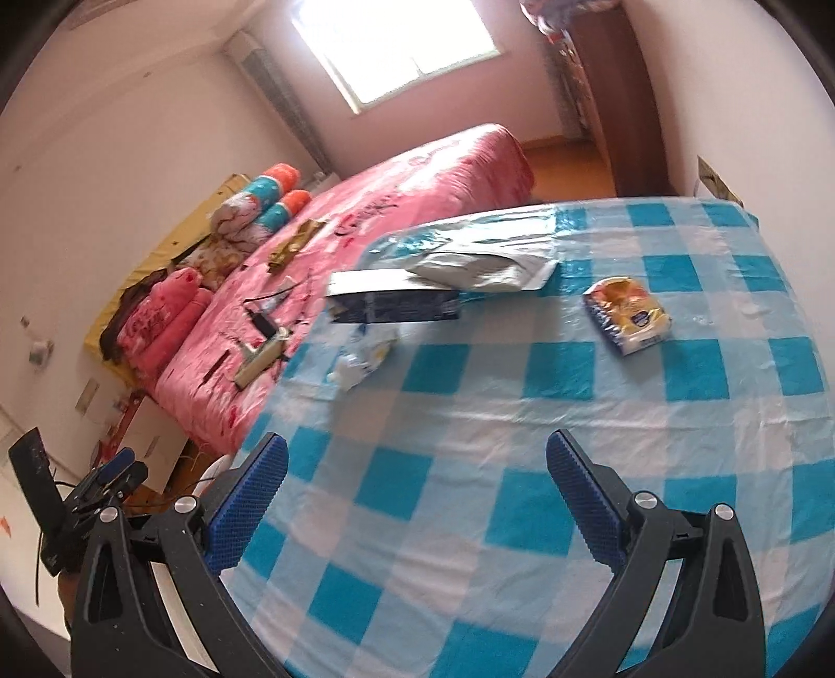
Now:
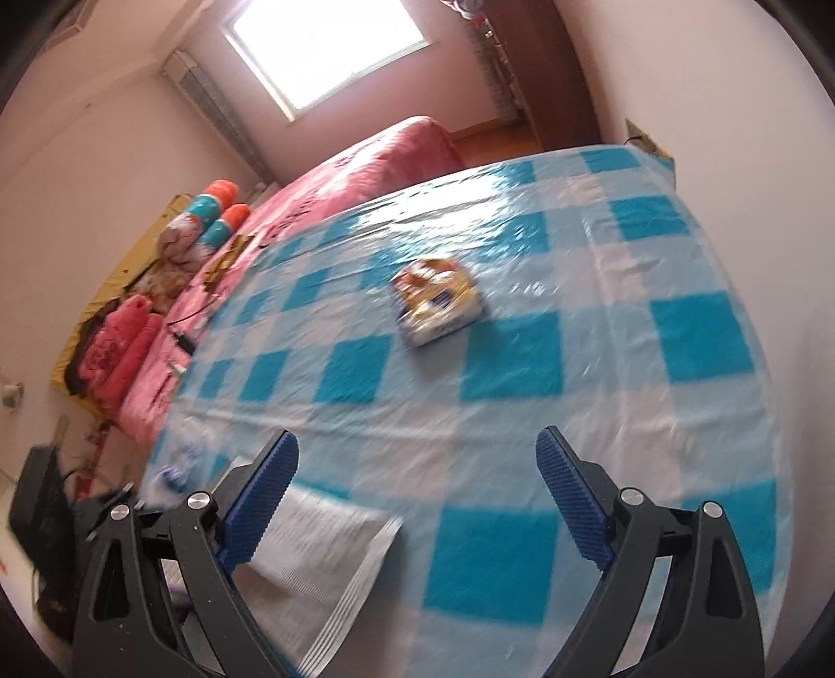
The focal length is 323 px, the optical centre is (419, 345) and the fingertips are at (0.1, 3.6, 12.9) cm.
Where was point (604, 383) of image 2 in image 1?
[752, 391]
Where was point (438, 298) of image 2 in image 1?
[636, 317]
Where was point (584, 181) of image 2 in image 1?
[711, 232]
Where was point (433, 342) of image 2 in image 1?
[636, 352]
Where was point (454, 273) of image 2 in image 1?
[645, 298]
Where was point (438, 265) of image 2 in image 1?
[627, 288]
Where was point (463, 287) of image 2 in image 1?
[657, 310]
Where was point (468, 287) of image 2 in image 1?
[661, 312]
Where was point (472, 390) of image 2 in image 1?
[673, 392]
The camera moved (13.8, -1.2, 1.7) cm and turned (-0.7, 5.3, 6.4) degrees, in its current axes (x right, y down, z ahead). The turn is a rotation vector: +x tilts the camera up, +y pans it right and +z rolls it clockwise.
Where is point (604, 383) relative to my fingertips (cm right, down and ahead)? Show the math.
In image 1: (752, 391)
Lens distortion: too large to triangulate
Estimated depth ≈ 14.1 cm
Right of the camera ≈ 9.2 cm
Down from the camera ≈ 1.9 cm
Offset = (right, down, depth) − fingertips = (9.2, 1.9, 14.1) − (0.1, 3.6, 12.9) = (9.1, -1.7, 1.2) cm
Would the fingertips close on that exact spot? no
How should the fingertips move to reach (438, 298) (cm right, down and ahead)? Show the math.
In image 1: (636, 317)
Lens distortion: too large to triangulate
Estimated depth ≈ 21.2 cm
Right of the camera = (x − centre x) × depth ÷ focal length = (438 − 419) × 21.2 ÷ 323 = 1.2 cm
Down from the camera = (y − centre y) × depth ÷ focal length = (298 − 345) × 21.2 ÷ 323 = -3.1 cm
Offset = (right, down, depth) − fingertips = (1.2, -3.1, 21.2) − (0.1, 3.6, 12.9) = (1.1, -6.7, 8.3) cm
Would the fingertips close on that exact spot? no
